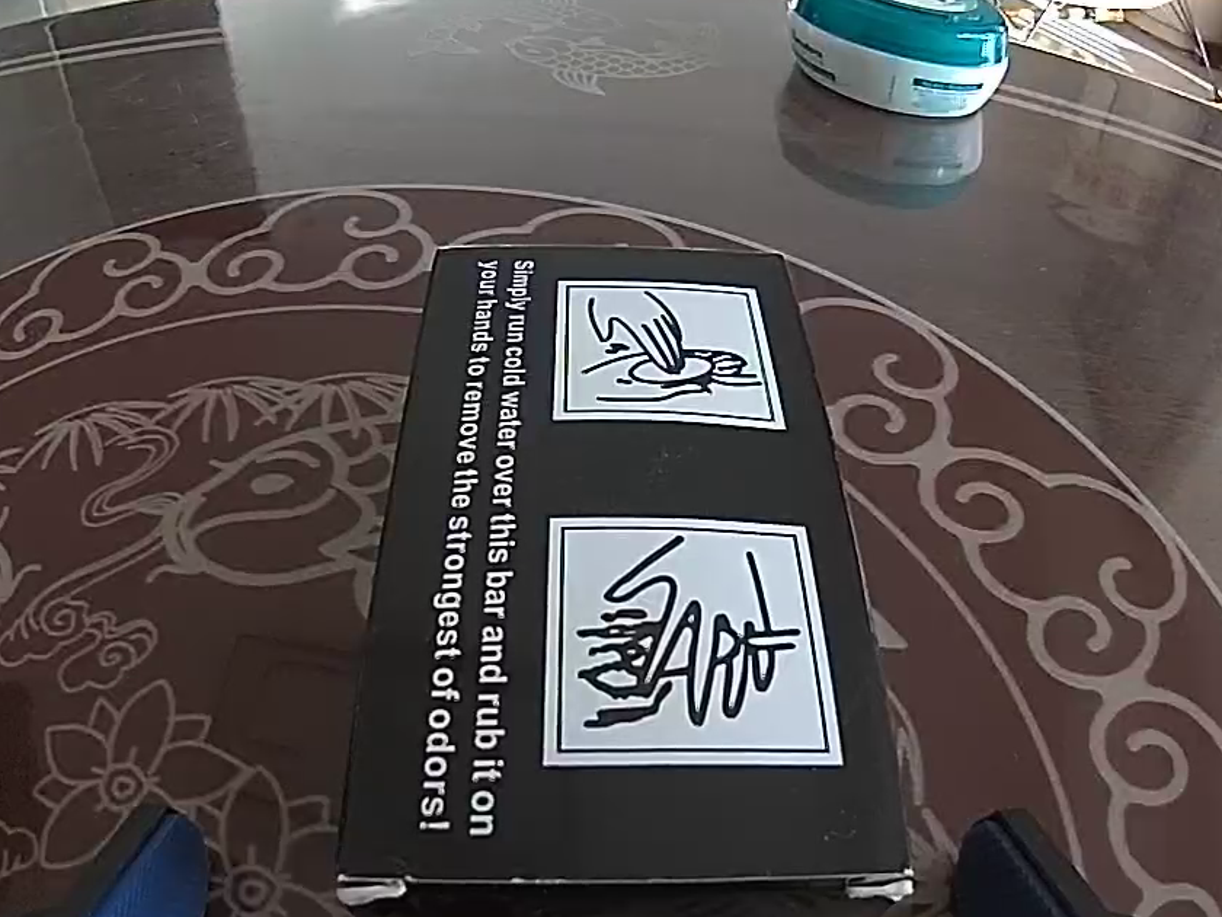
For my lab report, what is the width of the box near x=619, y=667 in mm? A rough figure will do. 56 millimeters
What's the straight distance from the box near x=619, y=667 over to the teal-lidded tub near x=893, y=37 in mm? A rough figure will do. 232 millimeters
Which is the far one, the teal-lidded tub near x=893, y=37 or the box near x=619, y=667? the teal-lidded tub
